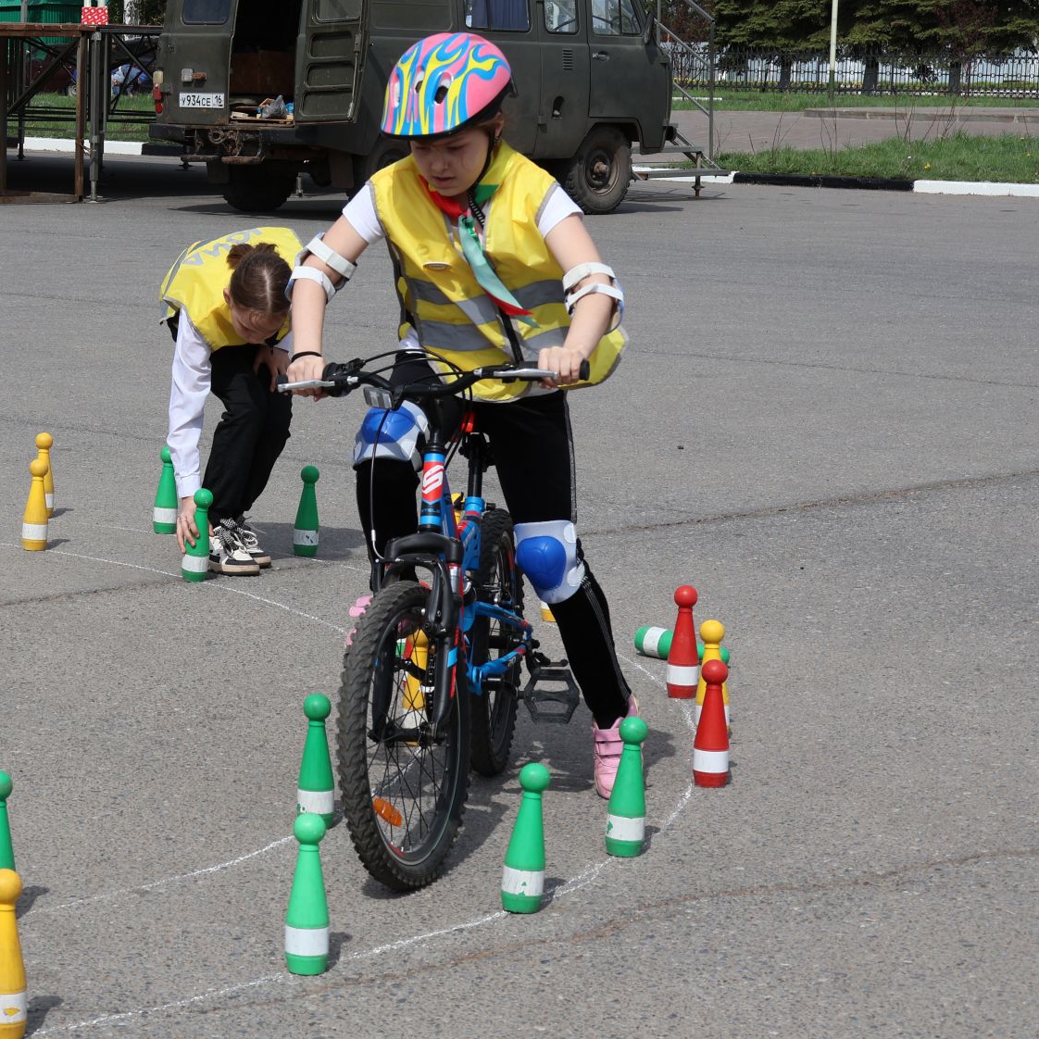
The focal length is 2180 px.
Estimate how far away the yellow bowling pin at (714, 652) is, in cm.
548.0
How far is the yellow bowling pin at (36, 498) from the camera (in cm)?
750.8
